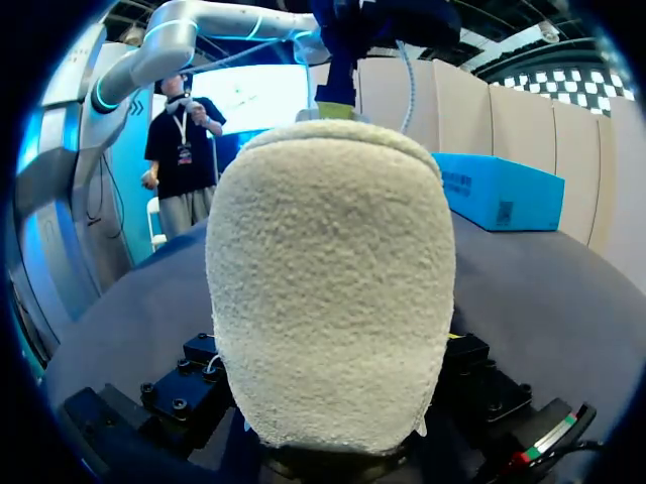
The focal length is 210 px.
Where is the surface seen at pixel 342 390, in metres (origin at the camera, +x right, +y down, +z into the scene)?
(0.001, 0.036, 0.045)

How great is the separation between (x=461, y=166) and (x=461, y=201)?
0.260ft

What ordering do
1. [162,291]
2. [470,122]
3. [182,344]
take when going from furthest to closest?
[470,122] → [162,291] → [182,344]

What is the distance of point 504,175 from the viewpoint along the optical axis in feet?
0.928

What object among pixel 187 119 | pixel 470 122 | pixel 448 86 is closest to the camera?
pixel 187 119

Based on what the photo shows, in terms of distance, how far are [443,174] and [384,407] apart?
56.4 cm

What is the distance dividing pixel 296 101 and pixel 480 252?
1.867m

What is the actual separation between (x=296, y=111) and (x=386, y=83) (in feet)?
2.722

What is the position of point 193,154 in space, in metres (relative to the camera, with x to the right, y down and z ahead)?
(-0.802, -0.520, 0.899)

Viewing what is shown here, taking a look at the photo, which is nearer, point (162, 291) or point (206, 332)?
point (206, 332)

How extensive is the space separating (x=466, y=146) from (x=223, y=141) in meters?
2.207

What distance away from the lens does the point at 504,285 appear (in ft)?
0.590

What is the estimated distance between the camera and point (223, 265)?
0.166 ft

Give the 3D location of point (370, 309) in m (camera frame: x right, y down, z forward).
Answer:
(0.008, 0.014, 0.047)

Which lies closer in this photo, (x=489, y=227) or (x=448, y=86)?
(x=489, y=227)

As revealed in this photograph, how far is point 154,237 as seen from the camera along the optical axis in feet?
4.603

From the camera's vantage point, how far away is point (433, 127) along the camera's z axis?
4.779 feet

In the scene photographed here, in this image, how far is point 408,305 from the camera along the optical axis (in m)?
0.049

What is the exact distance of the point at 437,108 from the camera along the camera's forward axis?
4.499ft

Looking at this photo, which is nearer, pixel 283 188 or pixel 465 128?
pixel 283 188

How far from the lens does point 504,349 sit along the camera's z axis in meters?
0.109

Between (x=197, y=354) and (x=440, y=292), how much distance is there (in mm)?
89

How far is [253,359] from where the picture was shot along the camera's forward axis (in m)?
0.048
